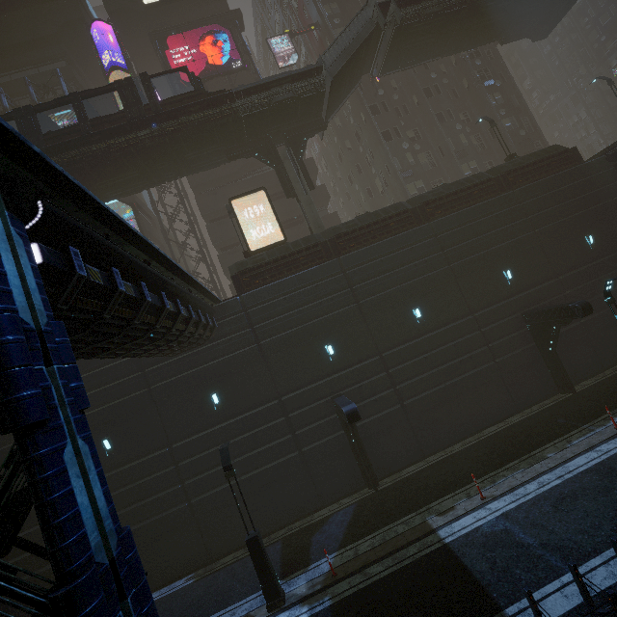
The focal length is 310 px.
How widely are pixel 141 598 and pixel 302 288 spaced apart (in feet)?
47.5

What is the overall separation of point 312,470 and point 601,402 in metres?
14.6

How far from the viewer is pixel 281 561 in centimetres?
1308

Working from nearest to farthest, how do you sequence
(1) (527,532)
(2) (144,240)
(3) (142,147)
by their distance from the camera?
(2) (144,240), (1) (527,532), (3) (142,147)

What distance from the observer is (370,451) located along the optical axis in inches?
648

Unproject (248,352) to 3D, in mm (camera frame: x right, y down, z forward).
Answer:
(-3229, 2351, 16531)

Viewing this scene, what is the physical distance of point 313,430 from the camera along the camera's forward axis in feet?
53.2

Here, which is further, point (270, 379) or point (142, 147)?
point (142, 147)

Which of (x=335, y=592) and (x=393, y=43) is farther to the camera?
(x=393, y=43)

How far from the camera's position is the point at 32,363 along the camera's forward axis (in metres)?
3.66

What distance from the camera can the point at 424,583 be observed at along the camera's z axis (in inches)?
369

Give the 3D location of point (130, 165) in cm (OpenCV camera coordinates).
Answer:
(-1162, -935, 2016)

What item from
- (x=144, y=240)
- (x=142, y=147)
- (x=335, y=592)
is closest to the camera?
(x=144, y=240)

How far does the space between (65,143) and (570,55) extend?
242 feet

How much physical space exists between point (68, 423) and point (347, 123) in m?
38.6

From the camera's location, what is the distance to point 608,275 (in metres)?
18.7

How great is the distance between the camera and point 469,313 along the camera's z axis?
18.2 meters

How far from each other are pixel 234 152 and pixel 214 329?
13.7 m

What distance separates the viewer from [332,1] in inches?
1254

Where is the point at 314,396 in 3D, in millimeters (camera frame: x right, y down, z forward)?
(334, 4705, 16453)

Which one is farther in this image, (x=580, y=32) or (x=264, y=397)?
(x=580, y=32)

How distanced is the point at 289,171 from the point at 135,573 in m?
21.9

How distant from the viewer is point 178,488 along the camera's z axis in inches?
604
